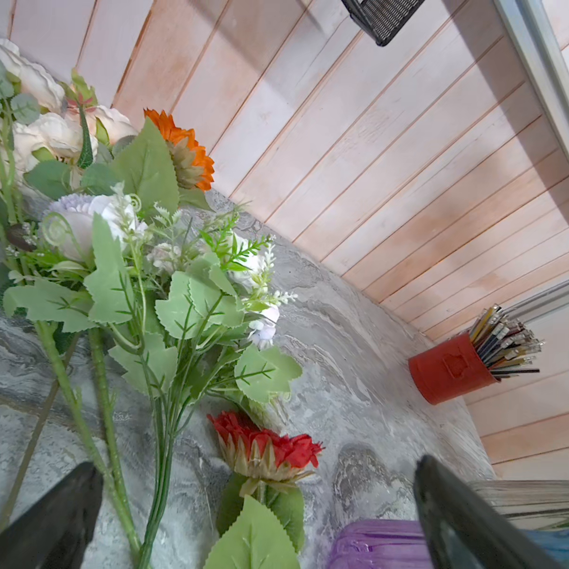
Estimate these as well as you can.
**Is the red flower at (x=262, y=455) inside 8cm of the manipulator's finger tips?
(1) No (2) Yes**
(1) No

**how far is the broad leaf at (x=108, y=283) in front of gripper along the direction its pointing
(1) 5.8cm (2) 9.7cm (3) 16.2cm**
(2) 9.7cm

**What distance along the pointing axis separates the jaws from the red-orange sunflower at (x=193, y=164)?
(1) 21.4cm (2) 31.5cm**
(2) 31.5cm

**Work out how far left or right the broad leaf at (x=108, y=283) is from the claw.
(1) right by 7.8cm (2) left by 7.8cm**
(2) left by 7.8cm

**vertical offset of the broad leaf at (x=108, y=283) from the tool axis in the tool frame?**
Up by 1.5cm.

**Side of the red-orange sunflower at (x=193, y=164) with respect to the end effector: left or right?
(1) left (2) right**
(1) left

**In the eye-in-hand camera, how far vertically is the red-orange sunflower at (x=193, y=164) from the gripper's approach line?
(1) up by 4.9cm (2) down by 4.9cm**
(1) up by 4.9cm

